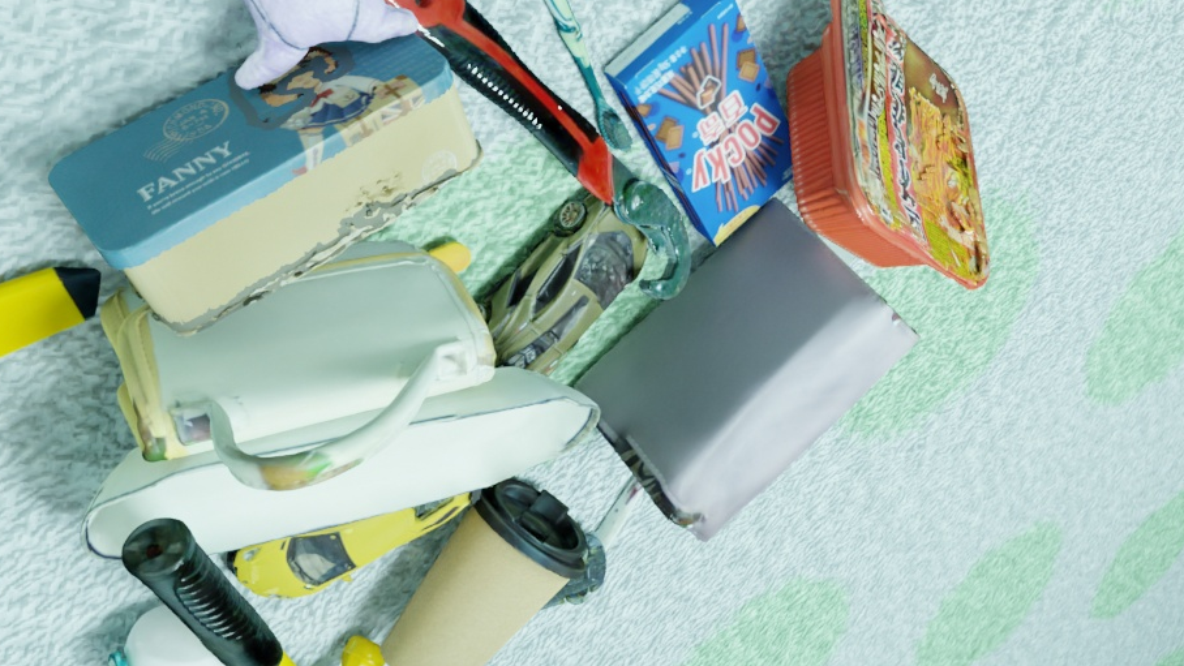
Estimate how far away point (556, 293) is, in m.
0.71
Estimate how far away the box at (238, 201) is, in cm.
54.3
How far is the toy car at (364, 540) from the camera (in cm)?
73.8
